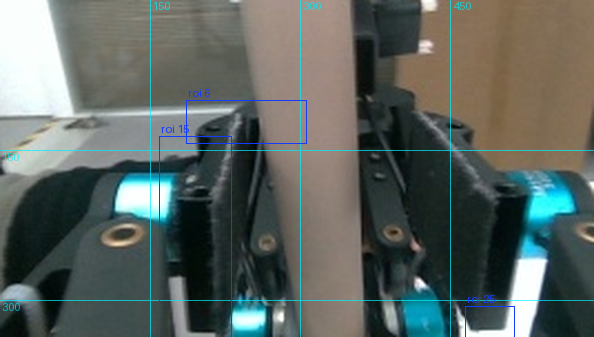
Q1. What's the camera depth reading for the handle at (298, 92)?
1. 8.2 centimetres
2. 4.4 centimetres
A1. 1.

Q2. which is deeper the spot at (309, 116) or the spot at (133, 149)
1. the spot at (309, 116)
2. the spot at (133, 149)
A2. 2.

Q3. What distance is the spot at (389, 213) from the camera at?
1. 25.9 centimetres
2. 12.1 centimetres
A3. 2.

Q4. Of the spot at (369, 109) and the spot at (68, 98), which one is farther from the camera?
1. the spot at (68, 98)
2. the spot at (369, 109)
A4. 1.

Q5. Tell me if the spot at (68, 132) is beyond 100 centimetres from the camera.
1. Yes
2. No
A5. 1.

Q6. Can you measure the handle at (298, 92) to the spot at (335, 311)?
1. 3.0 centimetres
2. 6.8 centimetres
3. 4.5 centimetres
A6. 3.

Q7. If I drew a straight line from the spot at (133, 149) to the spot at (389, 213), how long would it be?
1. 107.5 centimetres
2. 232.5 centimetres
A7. 2.

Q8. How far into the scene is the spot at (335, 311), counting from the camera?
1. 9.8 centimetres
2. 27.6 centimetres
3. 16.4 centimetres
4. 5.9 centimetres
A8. 1.

